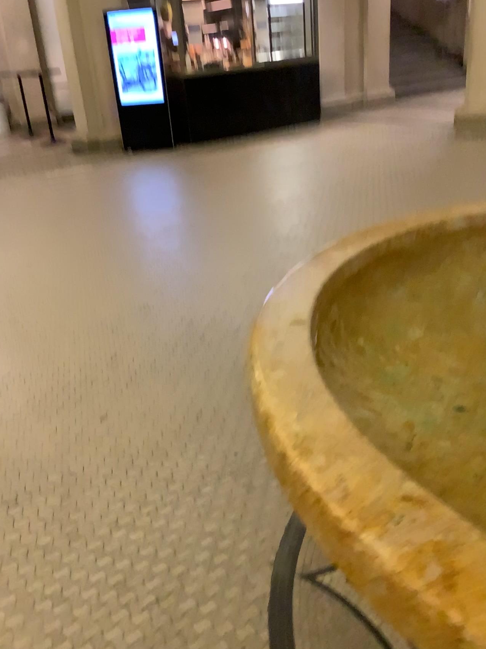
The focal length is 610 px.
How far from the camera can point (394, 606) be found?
0.72m

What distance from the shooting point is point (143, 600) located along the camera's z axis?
5.41 ft

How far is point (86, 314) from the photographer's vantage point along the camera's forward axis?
3395 millimetres

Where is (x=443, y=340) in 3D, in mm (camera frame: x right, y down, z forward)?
(462, 36, 1406)

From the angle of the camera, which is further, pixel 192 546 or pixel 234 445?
pixel 234 445

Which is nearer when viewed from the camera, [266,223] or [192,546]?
[192,546]

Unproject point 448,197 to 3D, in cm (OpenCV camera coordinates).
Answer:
(152, -94, 447)

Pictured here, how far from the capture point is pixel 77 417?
8.09ft

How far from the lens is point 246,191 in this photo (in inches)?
195

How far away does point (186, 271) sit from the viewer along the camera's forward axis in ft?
12.5

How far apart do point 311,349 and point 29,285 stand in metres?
2.94

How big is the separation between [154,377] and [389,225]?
1.33m

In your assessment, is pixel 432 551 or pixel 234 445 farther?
pixel 234 445

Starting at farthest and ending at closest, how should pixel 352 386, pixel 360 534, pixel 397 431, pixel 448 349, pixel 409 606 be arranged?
1. pixel 448 349
2. pixel 352 386
3. pixel 397 431
4. pixel 360 534
5. pixel 409 606

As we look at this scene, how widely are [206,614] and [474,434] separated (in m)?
0.88

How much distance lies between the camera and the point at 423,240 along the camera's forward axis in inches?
73.7

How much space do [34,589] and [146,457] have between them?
60 centimetres

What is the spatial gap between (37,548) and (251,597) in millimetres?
676

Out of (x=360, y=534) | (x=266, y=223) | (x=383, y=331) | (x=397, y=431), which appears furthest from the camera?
(x=266, y=223)

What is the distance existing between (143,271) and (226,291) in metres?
0.67

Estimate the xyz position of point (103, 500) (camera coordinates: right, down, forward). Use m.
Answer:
(-0.46, 0.58, 2.01)

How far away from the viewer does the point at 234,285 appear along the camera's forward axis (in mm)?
3547

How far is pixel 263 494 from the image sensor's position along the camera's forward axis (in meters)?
2.00
